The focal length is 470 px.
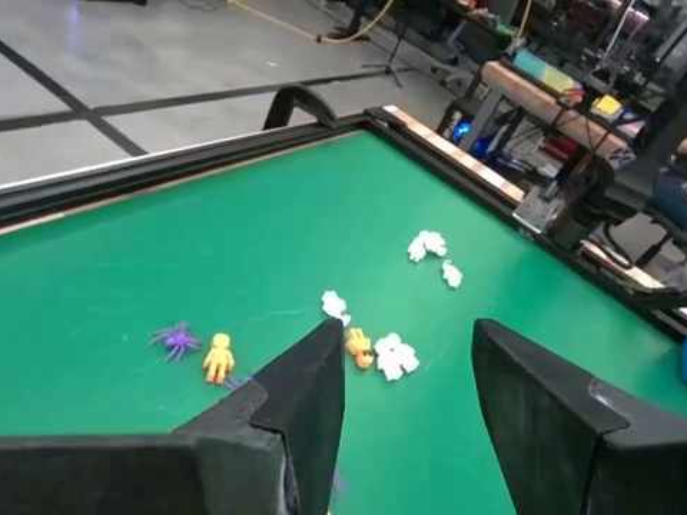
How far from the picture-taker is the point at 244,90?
2.40 meters

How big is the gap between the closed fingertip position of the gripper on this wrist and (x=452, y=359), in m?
0.33

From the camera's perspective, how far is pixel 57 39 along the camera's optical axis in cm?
204.3

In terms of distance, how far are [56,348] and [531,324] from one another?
45.3 centimetres

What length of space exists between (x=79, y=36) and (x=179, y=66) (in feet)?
1.40

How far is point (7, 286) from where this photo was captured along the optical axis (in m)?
0.31

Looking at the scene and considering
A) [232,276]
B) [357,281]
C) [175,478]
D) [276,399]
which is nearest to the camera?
[175,478]

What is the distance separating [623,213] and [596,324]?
0.15 meters

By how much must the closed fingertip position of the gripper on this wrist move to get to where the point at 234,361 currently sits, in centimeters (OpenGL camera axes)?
(-9.3, -5.4, -22.4)

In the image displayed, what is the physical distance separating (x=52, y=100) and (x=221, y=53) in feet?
3.80

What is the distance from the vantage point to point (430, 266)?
0.53 meters

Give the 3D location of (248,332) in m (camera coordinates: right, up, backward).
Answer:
(-0.072, -0.057, -0.356)

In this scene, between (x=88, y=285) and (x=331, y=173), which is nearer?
(x=88, y=285)

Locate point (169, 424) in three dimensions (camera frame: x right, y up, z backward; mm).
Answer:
(-104, -101, -282)

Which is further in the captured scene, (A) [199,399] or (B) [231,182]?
(B) [231,182]

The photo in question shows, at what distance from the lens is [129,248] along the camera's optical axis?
37.3 cm

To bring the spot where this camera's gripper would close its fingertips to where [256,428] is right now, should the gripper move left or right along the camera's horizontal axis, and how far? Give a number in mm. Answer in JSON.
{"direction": "left", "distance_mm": 27}

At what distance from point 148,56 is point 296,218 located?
85.99 inches

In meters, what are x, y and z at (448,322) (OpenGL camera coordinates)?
(0.106, -0.066, -0.461)

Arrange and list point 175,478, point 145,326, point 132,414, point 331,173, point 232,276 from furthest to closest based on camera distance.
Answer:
point 331,173
point 232,276
point 145,326
point 132,414
point 175,478

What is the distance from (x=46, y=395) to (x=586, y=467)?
0.962 feet

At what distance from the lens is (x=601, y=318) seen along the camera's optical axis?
0.59 metres

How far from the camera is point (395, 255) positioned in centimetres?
51.7

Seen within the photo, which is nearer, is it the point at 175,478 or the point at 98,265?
the point at 175,478

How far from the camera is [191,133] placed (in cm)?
191.5

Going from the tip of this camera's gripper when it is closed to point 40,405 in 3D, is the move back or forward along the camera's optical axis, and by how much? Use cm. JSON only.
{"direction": "forward", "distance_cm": 15.4}

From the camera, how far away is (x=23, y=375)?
0.27 meters
